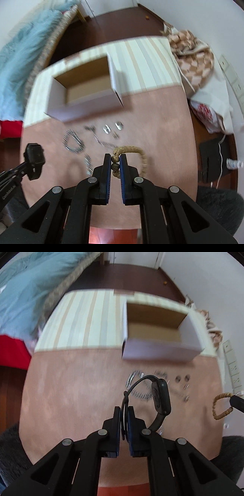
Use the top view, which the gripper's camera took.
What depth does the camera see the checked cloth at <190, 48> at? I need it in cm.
Estimated at 51.4 centimetres.

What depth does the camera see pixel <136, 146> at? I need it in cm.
Estimated at 24.1 centimetres.

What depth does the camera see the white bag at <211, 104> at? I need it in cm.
Estimated at 45.0 centimetres.

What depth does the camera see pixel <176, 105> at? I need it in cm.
Estimated at 24.7 centimetres.

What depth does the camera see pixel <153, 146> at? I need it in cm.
Estimated at 23.3 centimetres.

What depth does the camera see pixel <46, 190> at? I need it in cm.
Estimated at 25.0 centimetres.

